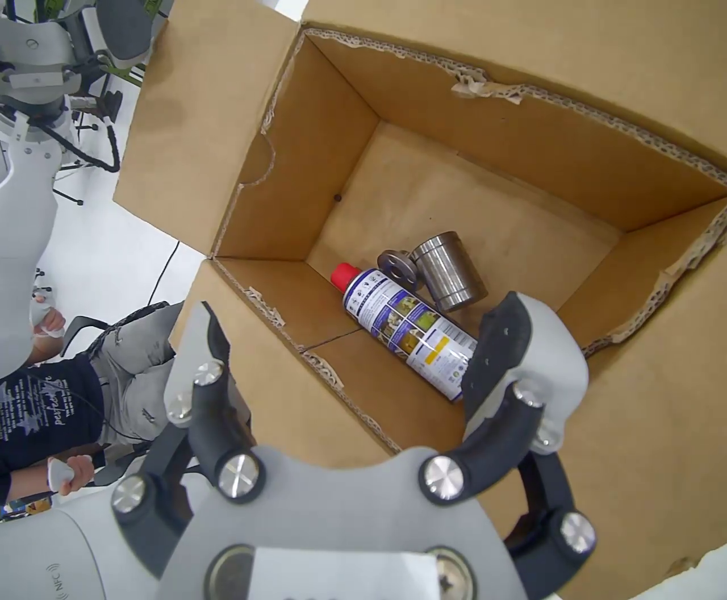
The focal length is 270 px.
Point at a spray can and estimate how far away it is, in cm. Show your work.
Position in the image: (409, 331)
Edges: (386, 347), (424, 302)
Size in pixels = √((424 − 386)² + (347 − 302)²) = 59 px
Actual size ≈ 6.2 cm
Distance = focal length × actual size / size in pixels = 270 × 6.2 / 59 = 28.4 cm
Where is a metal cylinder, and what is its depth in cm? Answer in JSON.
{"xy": [448, 277], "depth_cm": 26.6}
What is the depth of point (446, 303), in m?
0.266
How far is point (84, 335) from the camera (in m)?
0.881
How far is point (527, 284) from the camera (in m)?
0.271
